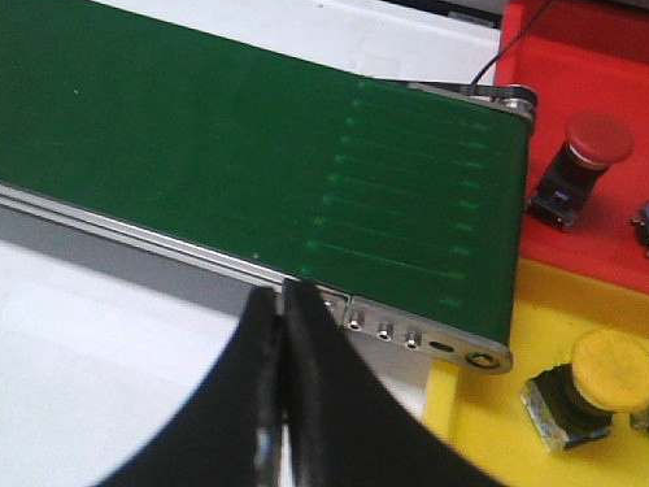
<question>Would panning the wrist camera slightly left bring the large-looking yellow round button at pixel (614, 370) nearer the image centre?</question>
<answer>no</answer>
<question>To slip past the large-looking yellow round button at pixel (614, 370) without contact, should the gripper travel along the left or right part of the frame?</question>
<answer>left</answer>
